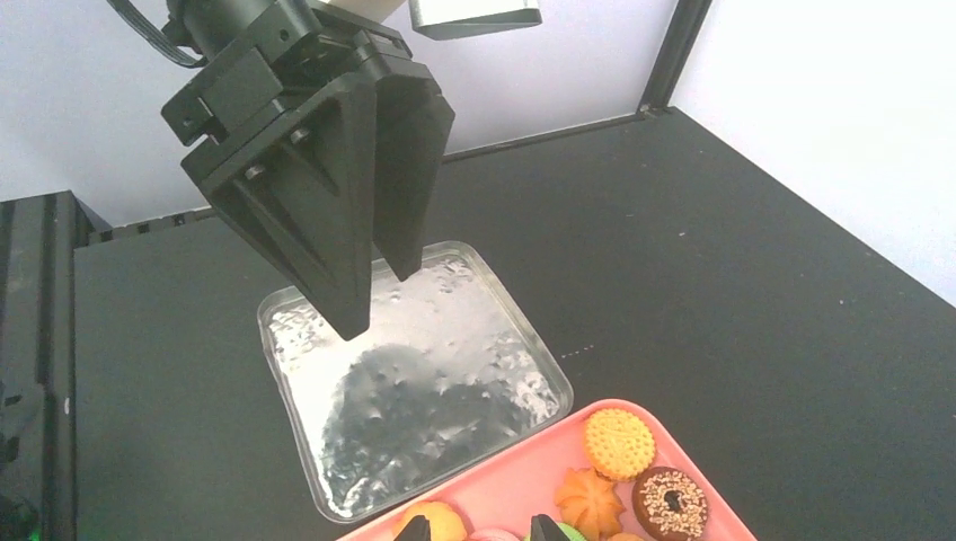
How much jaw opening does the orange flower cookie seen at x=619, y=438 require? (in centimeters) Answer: 4.8 centimeters
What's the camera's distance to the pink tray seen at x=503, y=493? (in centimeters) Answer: 30.1 centimeters
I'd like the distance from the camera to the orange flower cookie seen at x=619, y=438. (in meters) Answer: 0.322 meters
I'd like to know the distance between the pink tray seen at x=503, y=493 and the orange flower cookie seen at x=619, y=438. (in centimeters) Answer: 8.5 centimeters
